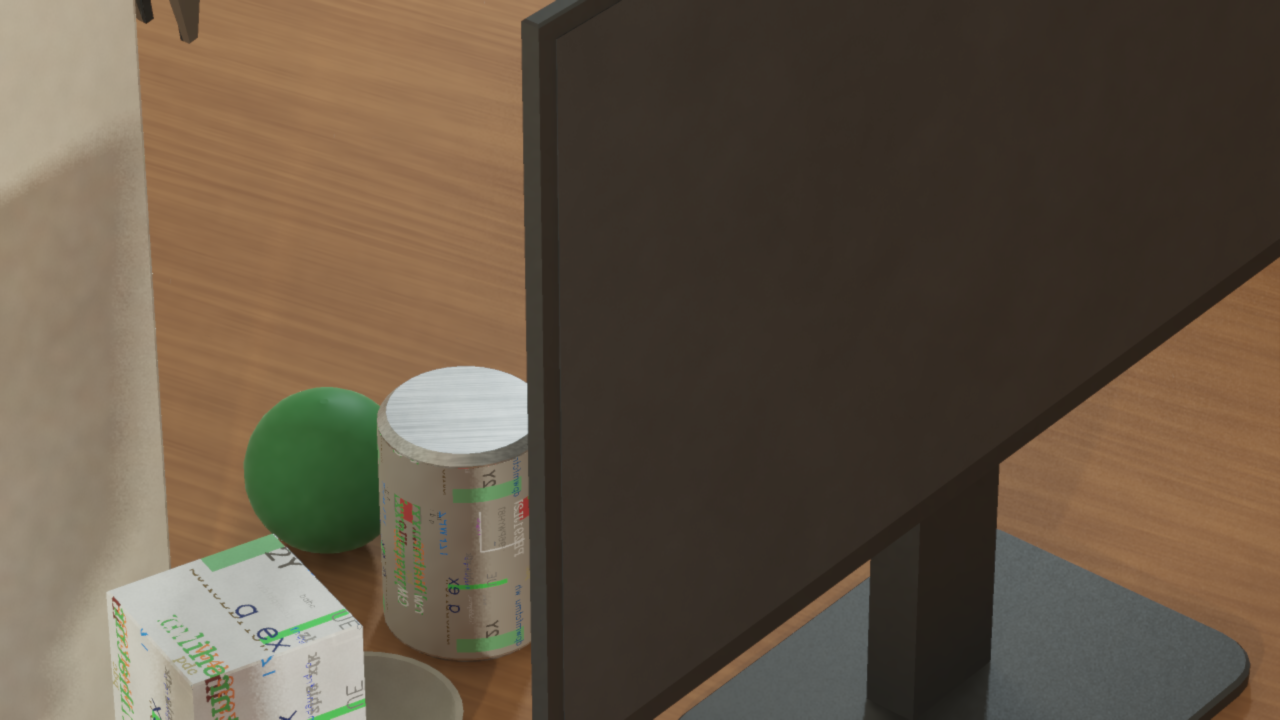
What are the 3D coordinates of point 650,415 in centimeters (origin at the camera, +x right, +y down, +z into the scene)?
(0.4, 2.1, 192.3)

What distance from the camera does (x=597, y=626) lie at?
1.948 meters

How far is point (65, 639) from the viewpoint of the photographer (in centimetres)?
209.3

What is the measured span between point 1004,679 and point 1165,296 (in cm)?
17.7

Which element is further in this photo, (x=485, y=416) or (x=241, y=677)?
(x=485, y=416)

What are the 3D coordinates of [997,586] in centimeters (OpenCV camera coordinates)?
(15.7, 9.9, 227.1)

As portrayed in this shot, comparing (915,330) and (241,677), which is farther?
(915,330)

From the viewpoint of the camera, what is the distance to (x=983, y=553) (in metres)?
2.186

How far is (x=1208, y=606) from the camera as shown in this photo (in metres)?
2.275

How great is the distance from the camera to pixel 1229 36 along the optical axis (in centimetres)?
216.9

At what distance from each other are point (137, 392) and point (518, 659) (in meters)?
0.239

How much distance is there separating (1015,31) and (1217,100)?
18.0 cm

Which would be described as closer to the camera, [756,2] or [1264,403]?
[756,2]

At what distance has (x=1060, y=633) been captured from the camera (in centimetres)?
224.2

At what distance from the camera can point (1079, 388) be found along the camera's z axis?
2.179m

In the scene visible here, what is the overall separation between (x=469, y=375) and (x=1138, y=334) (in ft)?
0.942

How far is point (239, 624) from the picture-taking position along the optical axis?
1.932 m
